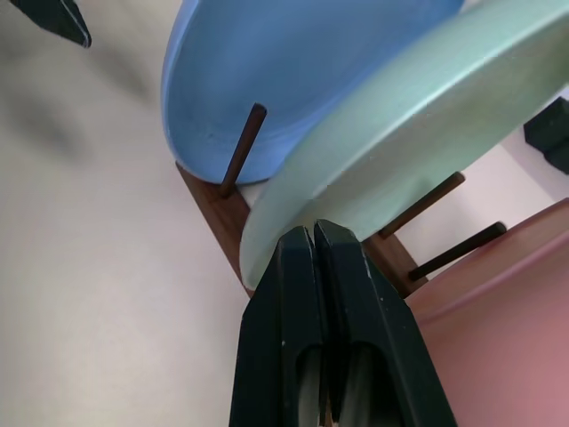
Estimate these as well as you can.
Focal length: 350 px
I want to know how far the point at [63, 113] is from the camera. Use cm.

approximately 24.6 cm

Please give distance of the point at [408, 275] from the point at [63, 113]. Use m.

approximately 0.282 m

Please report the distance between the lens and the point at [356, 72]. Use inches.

approximately 9.4 in

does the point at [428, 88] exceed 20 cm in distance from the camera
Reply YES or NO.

NO

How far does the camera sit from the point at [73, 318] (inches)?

approximately 7.5 in

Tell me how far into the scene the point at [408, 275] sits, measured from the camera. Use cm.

approximately 27.6 cm

